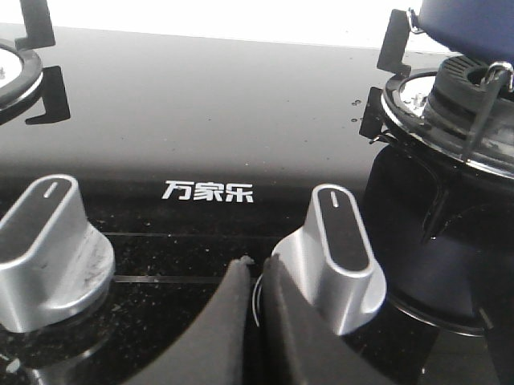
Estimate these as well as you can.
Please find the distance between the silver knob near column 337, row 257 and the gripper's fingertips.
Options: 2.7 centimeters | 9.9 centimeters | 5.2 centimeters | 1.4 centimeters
2.7 centimeters
